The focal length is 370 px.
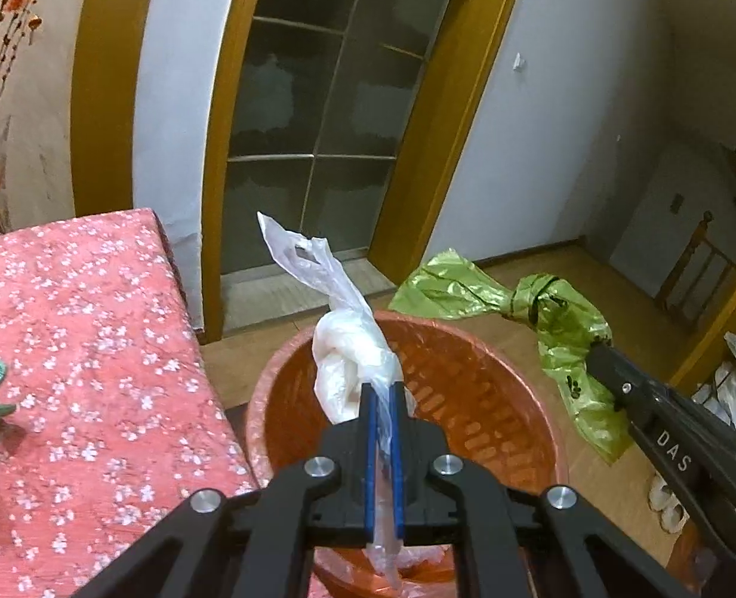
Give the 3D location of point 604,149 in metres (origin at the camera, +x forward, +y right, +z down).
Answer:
(2.352, 1.907, -1.232)

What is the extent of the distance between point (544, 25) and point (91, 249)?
6.099 feet

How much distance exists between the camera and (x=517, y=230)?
2217 millimetres

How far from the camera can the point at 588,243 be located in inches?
130.17

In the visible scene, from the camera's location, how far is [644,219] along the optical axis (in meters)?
3.004

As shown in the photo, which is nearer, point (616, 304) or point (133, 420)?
point (133, 420)

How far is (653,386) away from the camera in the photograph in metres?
0.127

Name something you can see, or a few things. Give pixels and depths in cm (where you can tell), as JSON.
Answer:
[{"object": "pink flowered cloth", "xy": [85, 344], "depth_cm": 23.1}, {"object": "orange trash basket", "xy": [502, 381], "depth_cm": 34.5}, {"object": "knotted clear white plastic bag", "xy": [345, 344]}, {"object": "glass door", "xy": [324, 124]}, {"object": "green bag", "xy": [562, 321], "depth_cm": 16.1}]

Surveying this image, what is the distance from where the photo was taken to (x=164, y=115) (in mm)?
715

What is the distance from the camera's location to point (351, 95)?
1300mm

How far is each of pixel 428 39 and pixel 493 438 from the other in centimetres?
157.9

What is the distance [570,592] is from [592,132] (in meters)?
2.828

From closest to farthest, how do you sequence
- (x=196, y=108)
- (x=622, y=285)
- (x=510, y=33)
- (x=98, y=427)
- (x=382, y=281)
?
1. (x=98, y=427)
2. (x=196, y=108)
3. (x=510, y=33)
4. (x=382, y=281)
5. (x=622, y=285)

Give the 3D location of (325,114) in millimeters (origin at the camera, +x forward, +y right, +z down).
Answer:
(1293, -169, -715)

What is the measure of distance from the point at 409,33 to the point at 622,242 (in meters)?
3.353

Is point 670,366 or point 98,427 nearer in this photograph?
point 98,427

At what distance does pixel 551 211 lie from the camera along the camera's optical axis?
2372 mm

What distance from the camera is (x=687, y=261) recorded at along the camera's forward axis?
2760mm
